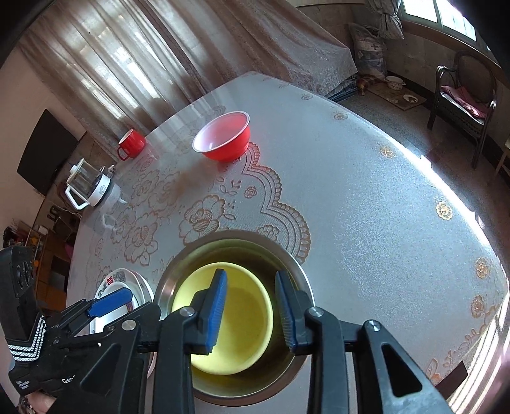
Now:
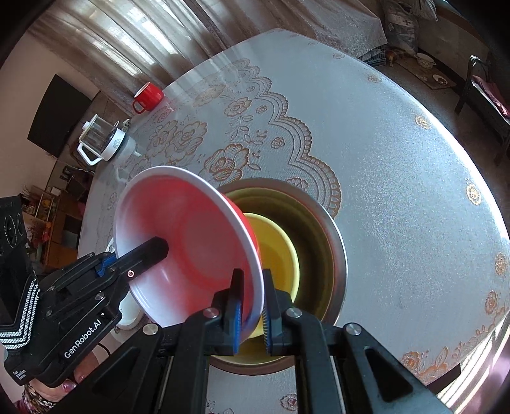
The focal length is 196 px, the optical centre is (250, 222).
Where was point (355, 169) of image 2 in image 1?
[323, 211]
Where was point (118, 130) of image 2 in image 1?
[103, 175]
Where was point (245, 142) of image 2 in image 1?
[221, 193]
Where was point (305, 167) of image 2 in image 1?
[276, 214]
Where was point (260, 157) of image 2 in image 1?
[235, 207]
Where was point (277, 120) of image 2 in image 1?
[250, 169]
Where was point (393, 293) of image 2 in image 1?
[369, 320]
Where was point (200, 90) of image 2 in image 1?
[182, 137]
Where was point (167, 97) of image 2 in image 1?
[150, 144]
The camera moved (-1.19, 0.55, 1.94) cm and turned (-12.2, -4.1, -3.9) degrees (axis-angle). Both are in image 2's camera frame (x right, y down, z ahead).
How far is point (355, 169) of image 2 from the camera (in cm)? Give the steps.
In image 1: (323, 211)
Lens distortion: too large to triangulate
Depth ≈ 19.1 cm
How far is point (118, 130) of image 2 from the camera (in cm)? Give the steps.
In image 1: (103, 175)
Lens distortion: too large to triangulate
Depth ≈ 54.7 cm
